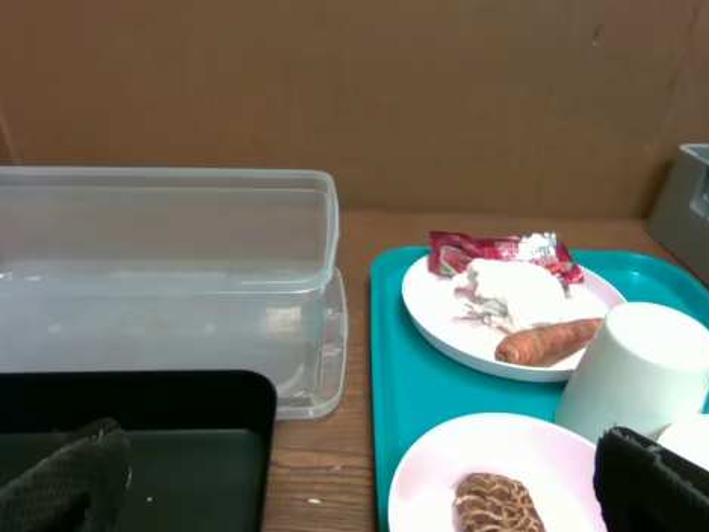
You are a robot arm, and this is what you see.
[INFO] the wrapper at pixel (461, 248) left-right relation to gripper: right
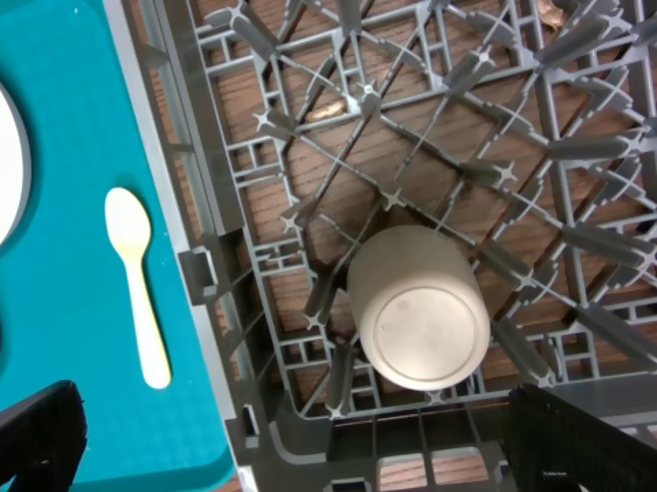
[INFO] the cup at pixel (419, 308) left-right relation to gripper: right
